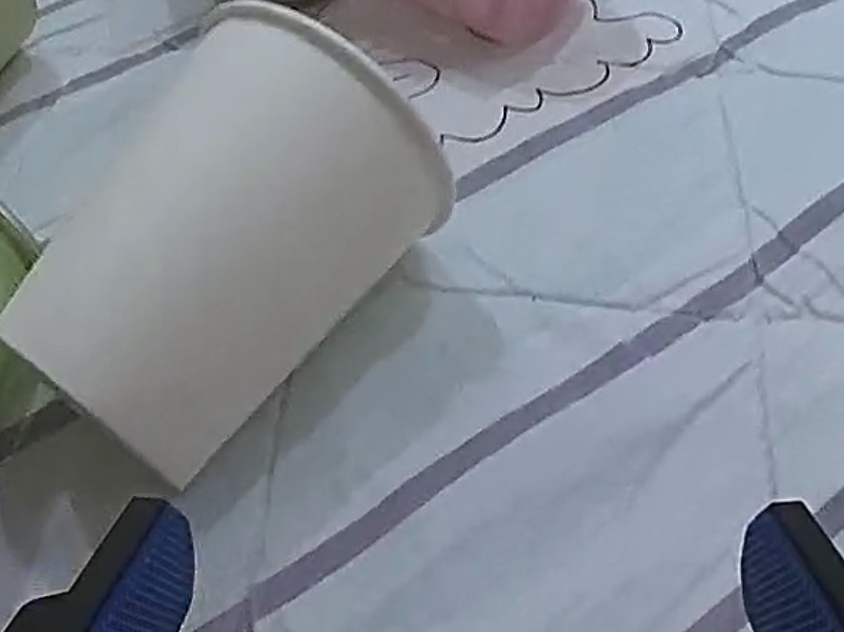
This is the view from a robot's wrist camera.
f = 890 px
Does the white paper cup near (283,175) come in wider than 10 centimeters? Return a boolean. false
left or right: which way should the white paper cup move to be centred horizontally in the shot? right
